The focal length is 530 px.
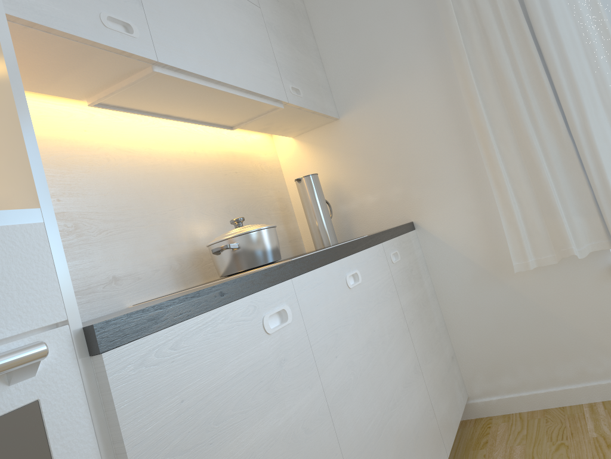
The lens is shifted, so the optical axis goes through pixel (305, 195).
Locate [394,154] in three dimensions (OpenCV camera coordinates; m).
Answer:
(0.43, -0.20, 2.57)

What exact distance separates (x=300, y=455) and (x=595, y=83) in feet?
6.16

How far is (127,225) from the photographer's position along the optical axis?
1668 millimetres

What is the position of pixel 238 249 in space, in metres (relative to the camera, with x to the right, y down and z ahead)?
(-0.23, 0.18, 1.81)

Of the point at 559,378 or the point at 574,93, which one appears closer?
the point at 574,93

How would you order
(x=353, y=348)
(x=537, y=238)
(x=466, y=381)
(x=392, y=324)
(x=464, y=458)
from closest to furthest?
(x=353, y=348)
(x=392, y=324)
(x=464, y=458)
(x=537, y=238)
(x=466, y=381)

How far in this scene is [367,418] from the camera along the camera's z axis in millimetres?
1402

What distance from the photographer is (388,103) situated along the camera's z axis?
258 cm

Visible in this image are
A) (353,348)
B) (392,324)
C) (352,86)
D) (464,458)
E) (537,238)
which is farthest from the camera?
(352,86)

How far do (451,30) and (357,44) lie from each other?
0.48 meters

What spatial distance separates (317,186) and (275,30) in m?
0.74

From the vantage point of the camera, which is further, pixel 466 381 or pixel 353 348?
pixel 466 381

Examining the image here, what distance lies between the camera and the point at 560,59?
219 cm

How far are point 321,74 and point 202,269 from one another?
122cm

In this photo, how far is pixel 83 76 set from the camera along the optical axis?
1.35 metres

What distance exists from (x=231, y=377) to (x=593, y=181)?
1.79 metres

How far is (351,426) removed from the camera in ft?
4.27

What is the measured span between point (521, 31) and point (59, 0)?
1.86 meters

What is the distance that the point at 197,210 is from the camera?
6.66ft

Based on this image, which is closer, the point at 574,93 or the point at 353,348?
the point at 353,348

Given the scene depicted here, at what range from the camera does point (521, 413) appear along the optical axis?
2.34m

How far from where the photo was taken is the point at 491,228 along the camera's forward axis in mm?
2401

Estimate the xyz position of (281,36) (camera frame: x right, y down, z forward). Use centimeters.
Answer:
(-10, -69, 229)
